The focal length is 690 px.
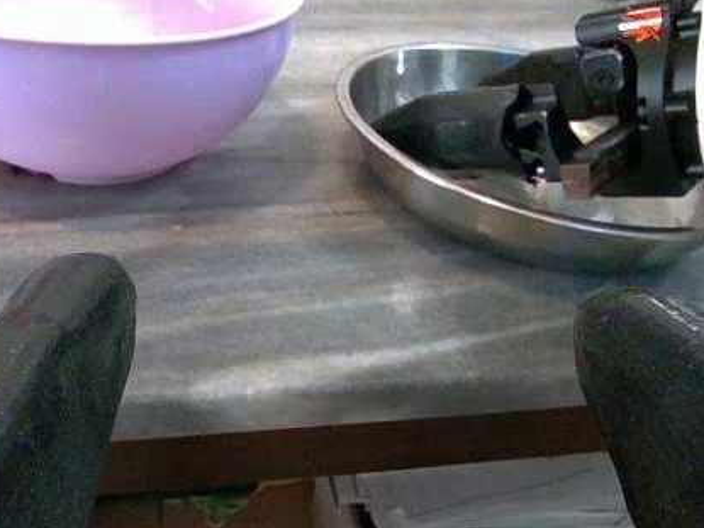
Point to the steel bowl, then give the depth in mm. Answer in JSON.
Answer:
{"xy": [457, 190], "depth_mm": 222}

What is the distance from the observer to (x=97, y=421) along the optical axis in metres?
0.083

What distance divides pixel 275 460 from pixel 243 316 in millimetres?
41

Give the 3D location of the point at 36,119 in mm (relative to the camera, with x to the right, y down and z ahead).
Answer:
(-89, -41, 189)

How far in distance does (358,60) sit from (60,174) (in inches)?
5.15

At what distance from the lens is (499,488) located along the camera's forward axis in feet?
2.426

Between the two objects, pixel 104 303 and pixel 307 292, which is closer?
pixel 104 303

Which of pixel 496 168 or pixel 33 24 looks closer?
pixel 496 168

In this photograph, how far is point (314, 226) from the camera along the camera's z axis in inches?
9.17

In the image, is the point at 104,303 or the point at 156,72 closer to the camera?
the point at 104,303

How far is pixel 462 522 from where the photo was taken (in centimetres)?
70.7

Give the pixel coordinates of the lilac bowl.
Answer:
[63, 39]

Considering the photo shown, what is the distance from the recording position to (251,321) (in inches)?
7.46

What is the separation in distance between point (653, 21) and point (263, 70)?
0.115 m

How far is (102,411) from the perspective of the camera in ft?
0.279

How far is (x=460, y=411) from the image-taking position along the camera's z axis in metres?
0.194

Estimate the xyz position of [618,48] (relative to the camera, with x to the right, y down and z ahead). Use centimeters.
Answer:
(7.8, -6.3, 20.7)

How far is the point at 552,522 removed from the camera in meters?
0.737
